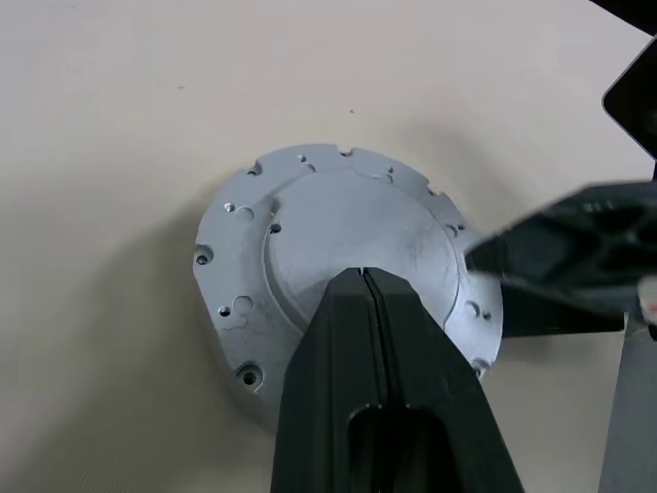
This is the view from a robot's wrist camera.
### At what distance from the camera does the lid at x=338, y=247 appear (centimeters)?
Roughly 11.4 cm.

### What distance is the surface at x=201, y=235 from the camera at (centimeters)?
Depth: 11.2 cm.

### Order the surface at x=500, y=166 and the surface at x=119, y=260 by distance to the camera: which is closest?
That would be the surface at x=119, y=260.

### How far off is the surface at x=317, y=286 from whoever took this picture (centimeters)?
10.6 cm or so.

